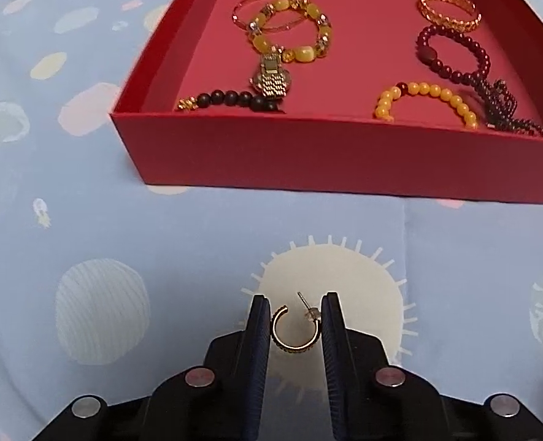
Prompt: Estimate depth: pixel 97,316. Report lengths in meters. Format: JSON
Response: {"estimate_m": 0.147}

Prompt: Is it pixel 323,213 or pixel 459,396 that's closer to the camera? Format: JSON
Response: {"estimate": "pixel 459,396"}

Prompt: Could you estimate how far pixel 283,72 is from the camera, in meters? Format: JSON
Response: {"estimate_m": 0.204}

Prompt: Check whether pixel 530,254 lies at a greater depth than pixel 359,340. Format: JSON
Response: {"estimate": true}

Prompt: Let me check the distance from pixel 530,254 to pixel 97,316. Report lengths in meters. Format: JSON
Response: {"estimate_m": 0.203}

